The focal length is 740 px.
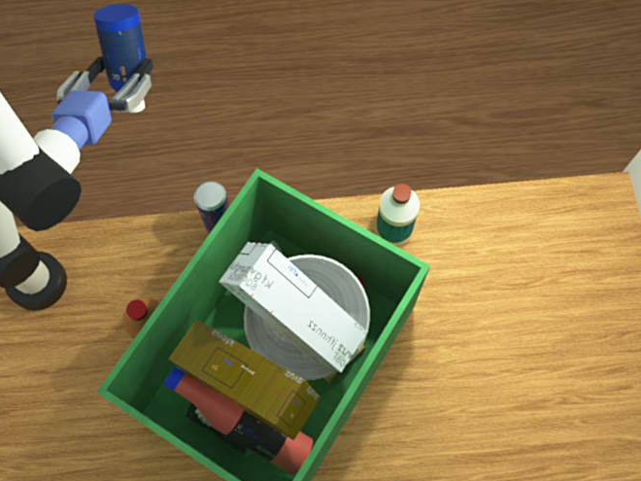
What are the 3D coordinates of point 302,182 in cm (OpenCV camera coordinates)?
(-4.9, -16.0, 204.0)

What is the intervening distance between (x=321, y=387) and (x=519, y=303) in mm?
366

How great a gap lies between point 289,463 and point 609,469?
0.512 m

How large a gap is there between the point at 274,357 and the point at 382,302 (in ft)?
0.820

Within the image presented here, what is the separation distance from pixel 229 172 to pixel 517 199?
93.6 cm

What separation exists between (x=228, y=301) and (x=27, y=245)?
0.342 m

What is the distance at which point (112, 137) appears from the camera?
6.877 ft

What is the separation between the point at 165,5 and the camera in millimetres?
2260

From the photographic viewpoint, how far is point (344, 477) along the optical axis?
117.7 cm

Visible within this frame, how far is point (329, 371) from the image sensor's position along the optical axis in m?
1.101

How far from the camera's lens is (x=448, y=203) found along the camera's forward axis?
4.417ft

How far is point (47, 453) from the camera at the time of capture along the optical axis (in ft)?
3.913

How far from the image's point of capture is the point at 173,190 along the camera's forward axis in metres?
2.034

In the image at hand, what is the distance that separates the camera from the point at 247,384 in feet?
3.185

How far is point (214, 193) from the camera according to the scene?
3.969 ft

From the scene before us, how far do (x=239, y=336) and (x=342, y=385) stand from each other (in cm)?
19.2

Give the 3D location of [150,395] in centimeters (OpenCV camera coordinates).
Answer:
(-27.7, 25.1, 119.9)

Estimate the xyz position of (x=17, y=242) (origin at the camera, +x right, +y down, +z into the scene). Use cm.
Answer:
(-46.2, 0.3, 112.2)
